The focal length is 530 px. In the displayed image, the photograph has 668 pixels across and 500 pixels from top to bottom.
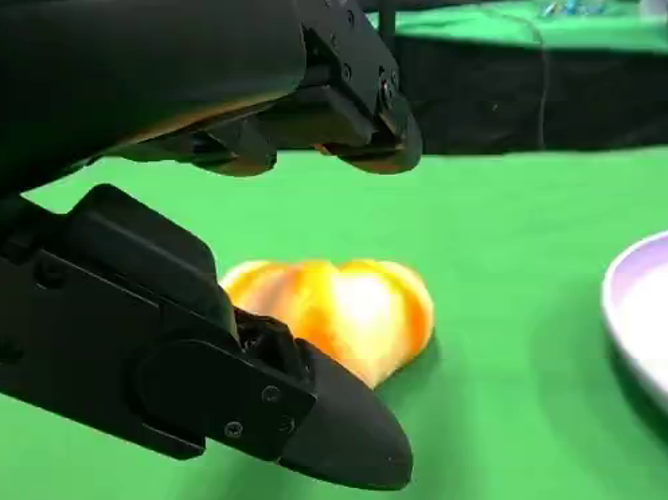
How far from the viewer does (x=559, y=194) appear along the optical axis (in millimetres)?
421

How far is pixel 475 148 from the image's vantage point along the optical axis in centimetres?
82.2

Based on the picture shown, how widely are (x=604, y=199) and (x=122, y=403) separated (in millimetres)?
405

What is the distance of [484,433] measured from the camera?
0.679ft

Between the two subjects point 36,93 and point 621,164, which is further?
point 621,164

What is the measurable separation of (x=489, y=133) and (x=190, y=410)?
0.794 meters

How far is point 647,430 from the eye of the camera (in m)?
0.202

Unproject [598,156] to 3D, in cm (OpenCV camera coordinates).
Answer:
(24.5, -8.7, 49.4)

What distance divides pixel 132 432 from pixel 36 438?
6.41 inches

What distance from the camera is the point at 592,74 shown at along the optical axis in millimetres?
767

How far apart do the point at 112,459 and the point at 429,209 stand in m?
0.284

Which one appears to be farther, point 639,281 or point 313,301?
point 639,281

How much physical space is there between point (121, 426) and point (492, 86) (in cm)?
79.2

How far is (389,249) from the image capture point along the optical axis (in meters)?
0.354

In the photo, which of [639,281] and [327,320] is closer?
[327,320]

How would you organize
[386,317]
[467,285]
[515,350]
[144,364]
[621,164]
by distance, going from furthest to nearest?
[621,164] → [467,285] → [515,350] → [386,317] → [144,364]

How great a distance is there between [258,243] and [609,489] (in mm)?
257

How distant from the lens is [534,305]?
0.283 m

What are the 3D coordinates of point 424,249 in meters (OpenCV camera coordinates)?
(0.059, -0.001, 0.351)

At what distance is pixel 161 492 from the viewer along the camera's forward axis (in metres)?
0.189

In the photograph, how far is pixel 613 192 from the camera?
0.415 meters

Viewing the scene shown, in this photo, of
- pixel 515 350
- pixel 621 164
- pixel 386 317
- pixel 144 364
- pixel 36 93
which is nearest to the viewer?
pixel 36 93

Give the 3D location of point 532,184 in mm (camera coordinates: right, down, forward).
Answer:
(163, -54, 438)
